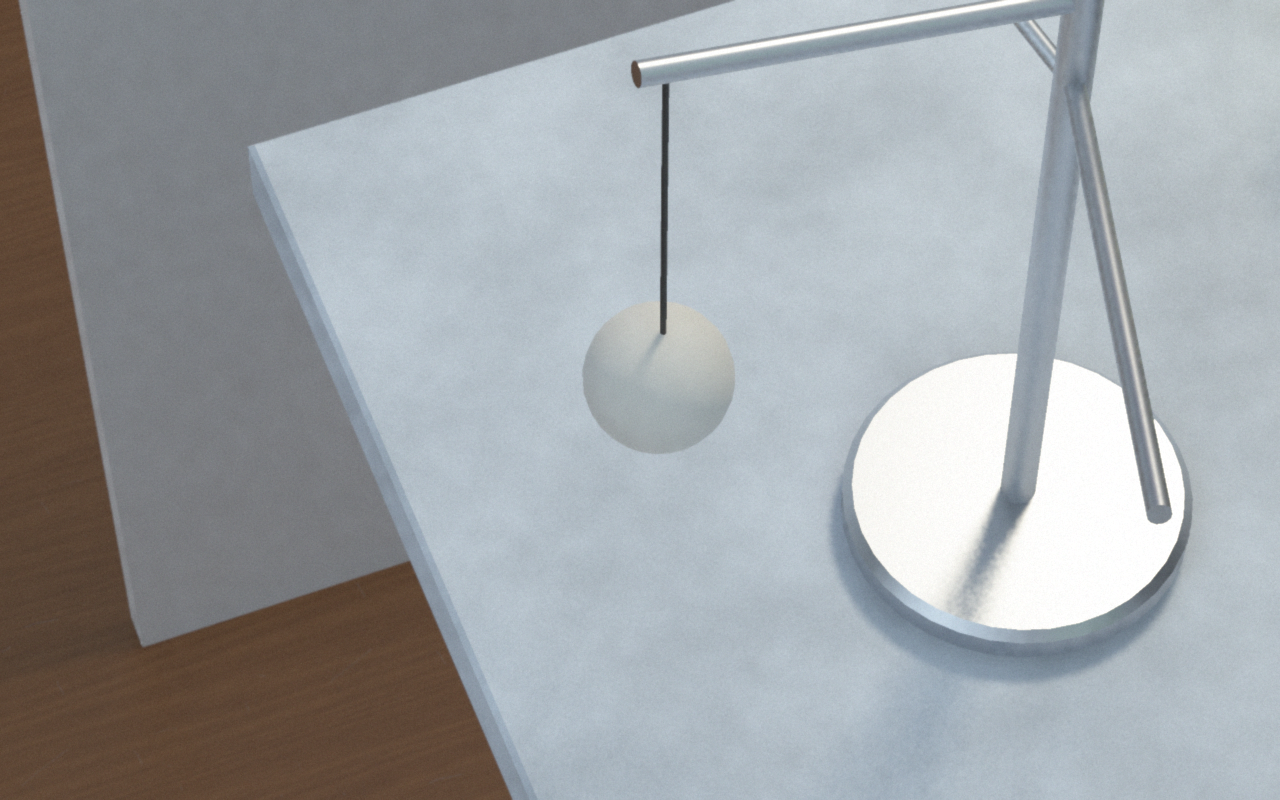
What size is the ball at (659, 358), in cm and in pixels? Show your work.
True size ≈ 4.2 cm
Endpoints: (659, 301), (659, 453)
Size in the image = 453 − 301 = 152 px
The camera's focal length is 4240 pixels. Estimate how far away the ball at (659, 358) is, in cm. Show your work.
Distance = focal length × true size / size in the image = 4240 × 4.2 / 152 = 117.2 cm
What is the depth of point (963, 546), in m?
1.294
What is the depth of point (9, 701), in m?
2.241
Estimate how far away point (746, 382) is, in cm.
134.6
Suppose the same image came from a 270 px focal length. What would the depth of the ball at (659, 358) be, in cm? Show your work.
Distance = focal length × true size / size in the image = 270 × 4.2 / 152 = 7.5 cm
